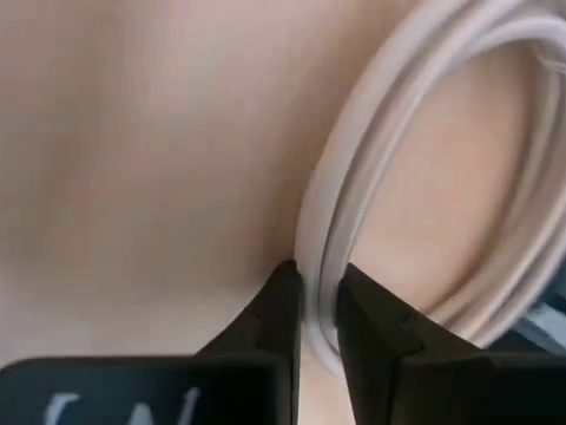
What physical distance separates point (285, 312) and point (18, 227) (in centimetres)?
4.8

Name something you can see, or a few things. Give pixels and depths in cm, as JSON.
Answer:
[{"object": "coil", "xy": [518, 177], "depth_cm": 13.4}]

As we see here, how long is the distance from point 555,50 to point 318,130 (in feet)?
0.270

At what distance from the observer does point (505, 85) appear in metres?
0.117

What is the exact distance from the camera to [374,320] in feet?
0.232

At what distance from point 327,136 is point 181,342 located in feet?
0.190

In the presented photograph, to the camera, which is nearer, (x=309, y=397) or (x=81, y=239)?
(x=81, y=239)

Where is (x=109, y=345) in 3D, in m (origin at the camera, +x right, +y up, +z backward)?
(-0.035, -0.027, -0.077)

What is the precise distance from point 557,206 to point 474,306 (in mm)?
46

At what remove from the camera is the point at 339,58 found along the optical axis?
0.086m

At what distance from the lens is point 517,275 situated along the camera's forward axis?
13.8 centimetres

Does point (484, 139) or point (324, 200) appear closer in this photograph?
point (324, 200)

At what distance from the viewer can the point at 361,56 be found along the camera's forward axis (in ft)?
0.295

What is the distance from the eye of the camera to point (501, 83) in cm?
11.6

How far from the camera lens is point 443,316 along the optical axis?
0.466 ft

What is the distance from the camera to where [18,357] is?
0.068 m

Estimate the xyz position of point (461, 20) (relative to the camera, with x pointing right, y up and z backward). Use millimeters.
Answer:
(43, 46, -91)

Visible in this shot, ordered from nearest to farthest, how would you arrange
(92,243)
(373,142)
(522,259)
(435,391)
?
(435,391) → (92,243) → (373,142) → (522,259)
